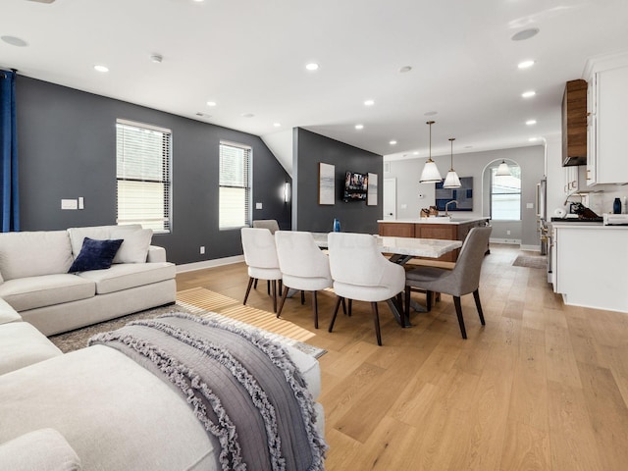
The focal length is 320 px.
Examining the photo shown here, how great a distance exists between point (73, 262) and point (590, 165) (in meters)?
5.44

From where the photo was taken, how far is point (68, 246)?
315 cm

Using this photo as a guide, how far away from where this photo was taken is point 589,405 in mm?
1691

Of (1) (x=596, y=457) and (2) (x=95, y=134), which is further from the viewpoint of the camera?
(2) (x=95, y=134)

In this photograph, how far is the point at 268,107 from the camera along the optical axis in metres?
4.69

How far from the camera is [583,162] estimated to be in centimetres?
402

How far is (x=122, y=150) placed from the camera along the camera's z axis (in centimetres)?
459

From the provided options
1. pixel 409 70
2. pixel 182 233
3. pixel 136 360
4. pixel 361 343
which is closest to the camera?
pixel 136 360

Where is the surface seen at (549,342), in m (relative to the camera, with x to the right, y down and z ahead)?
(1.82, 0.83, 2.48)

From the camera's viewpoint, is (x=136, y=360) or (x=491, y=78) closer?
(x=136, y=360)

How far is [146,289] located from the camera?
3.20 m

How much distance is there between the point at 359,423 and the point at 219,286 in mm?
3195

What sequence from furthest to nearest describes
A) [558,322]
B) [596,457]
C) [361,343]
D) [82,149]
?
1. [82,149]
2. [558,322]
3. [361,343]
4. [596,457]

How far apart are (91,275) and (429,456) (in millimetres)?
3056

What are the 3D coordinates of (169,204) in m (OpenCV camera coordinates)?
(-2.35, -0.50, 5.18)

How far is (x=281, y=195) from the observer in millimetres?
7035

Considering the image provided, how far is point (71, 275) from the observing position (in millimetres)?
2969

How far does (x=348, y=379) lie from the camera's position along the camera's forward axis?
6.46ft

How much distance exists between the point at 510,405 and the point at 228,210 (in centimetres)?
535

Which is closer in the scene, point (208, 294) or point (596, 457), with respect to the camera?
point (596, 457)

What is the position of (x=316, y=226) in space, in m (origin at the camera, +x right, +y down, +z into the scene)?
(0.05, -0.19, 6.38)

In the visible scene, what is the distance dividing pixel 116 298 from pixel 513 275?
5.30 metres

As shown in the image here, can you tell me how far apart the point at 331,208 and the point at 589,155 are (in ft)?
14.0
